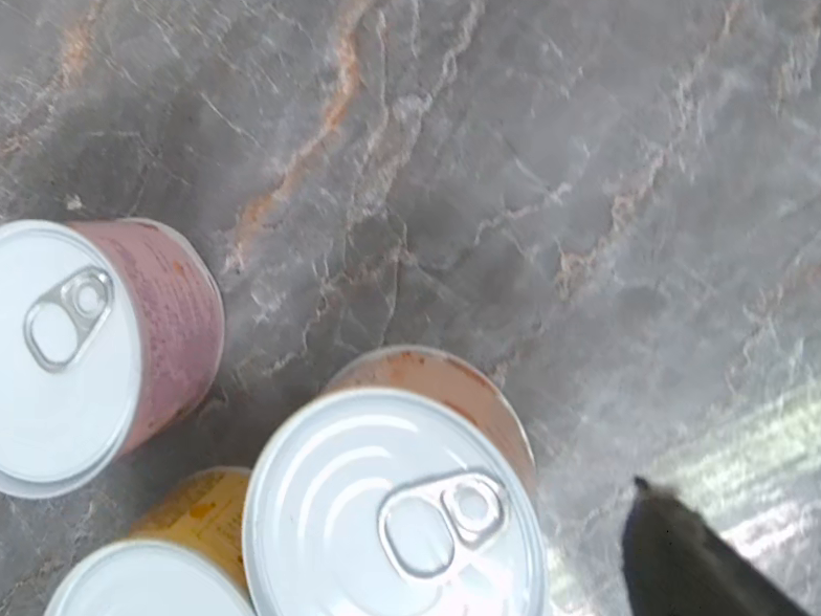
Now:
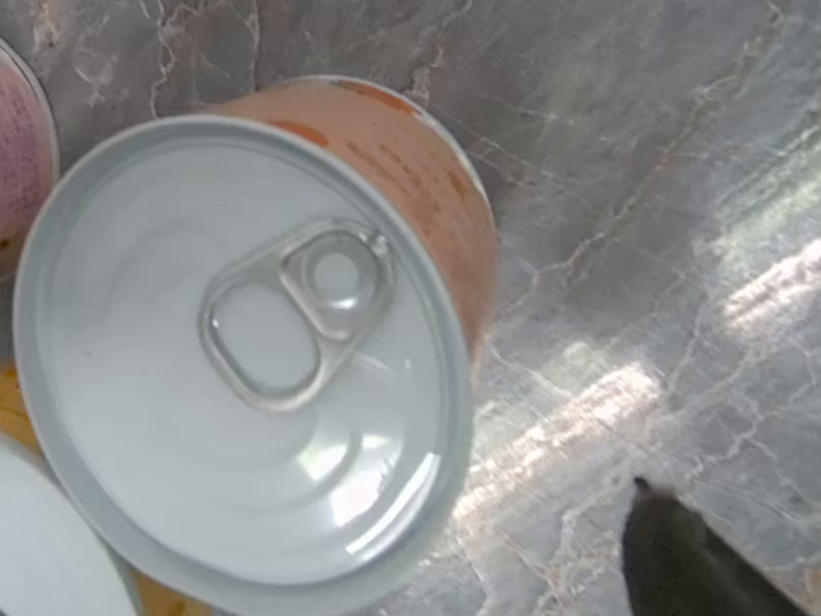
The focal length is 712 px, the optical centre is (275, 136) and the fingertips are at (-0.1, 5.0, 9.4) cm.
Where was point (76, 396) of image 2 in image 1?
[280, 546]
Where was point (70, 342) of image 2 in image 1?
[285, 508]
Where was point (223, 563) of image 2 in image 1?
out of view
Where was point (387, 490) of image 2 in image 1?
out of view
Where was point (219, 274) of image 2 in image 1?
[398, 487]
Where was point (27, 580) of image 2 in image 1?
out of view
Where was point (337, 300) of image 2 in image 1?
[471, 520]
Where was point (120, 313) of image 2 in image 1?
[322, 496]
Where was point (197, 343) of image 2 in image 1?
[373, 527]
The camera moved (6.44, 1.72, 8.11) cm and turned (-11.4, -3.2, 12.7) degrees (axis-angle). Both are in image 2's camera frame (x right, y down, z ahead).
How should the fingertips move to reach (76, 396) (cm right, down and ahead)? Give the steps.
Same point in image 1: (280, 546)
Lens distortion: small
Without the rotation = (280, 546) rotated by (11.4, 3.2, -12.7) degrees = (386, 363)
Parallax in x = 386 - 76 = 310 px
Pixels from centre = 386 - 275 = 111 px
Depth = (focal length * move right - pixels from centre * move ahead) / parallax = (712 * 6.44 - 111 * 8.11) / 310 = (4585.28 - 900.21) / 310 = 3685.07 / 310 = 11.9 cm
Right of the camera: about -3.3 cm
Down from the camera: about 4.1 cm
Offset = (right, down, depth) - fingertips = (-3.3, 4.1, 11.9) - (-0.1, 5.0, 9.4) = (-3.2, -0.9, 2.5) cm
Would the fingertips close on that exact spot? no
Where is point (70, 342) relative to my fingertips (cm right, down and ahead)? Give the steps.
Same point in image 1: (285, 508)
Lens distortion: small
Without the rotation = (285, 508) rotated by (11.4, 3.2, -12.7) degrees = (383, 331)
Parallax in x = 383 - 70 = 313 px
Pixels from centre = 383 - 275 = 108 px
Depth = (focal length * move right - pixels from centre * move ahead) / parallax = (712 * 6.44 - 108 * 8.11) / 313 = (4585.28 - 875.88) / 313 = 3709.4 / 313 = 11.9 cm
Right of the camera: about -3.4 cm
Down from the camera: about 3.2 cm
Offset = (right, down, depth) - fingertips = (-3.4, 3.2, 11.9) - (-0.1, 5.0, 9.4) = (-3.3, -1.8, 2.5) cm
Would the fingertips close on that exact spot? no
